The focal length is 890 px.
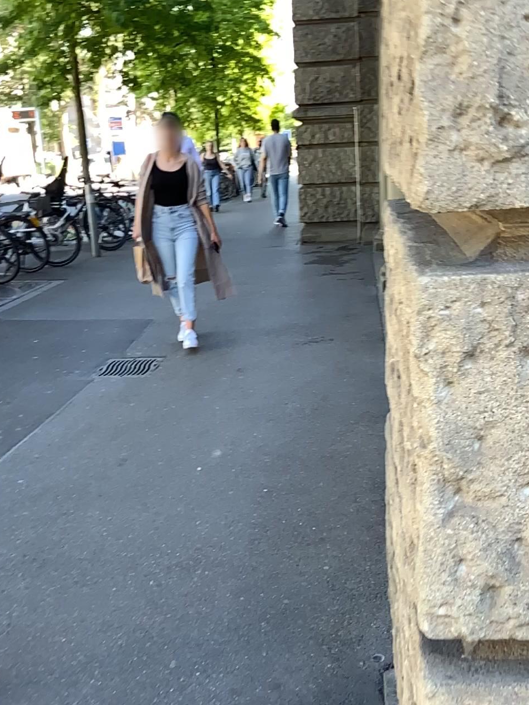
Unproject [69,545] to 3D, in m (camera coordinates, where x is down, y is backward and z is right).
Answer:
(0.71, -3.26, -0.72)

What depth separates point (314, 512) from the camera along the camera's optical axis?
3.42 m

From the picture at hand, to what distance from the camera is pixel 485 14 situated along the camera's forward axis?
2.89 ft

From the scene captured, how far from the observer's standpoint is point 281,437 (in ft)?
14.3

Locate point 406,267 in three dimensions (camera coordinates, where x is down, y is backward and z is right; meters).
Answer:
(-0.11, -1.13, 0.18)

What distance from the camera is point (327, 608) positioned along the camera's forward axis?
270 cm

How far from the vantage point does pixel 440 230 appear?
113 cm

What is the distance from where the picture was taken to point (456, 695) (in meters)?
1.08

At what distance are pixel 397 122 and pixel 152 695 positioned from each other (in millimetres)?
1688

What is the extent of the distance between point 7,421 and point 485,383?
4.27 metres

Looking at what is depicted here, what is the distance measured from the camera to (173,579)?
295cm

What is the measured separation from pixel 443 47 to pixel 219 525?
268 cm

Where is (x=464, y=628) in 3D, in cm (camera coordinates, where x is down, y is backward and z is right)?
(33, -104, 24)

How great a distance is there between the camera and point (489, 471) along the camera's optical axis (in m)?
0.99

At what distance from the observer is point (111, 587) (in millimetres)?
2921
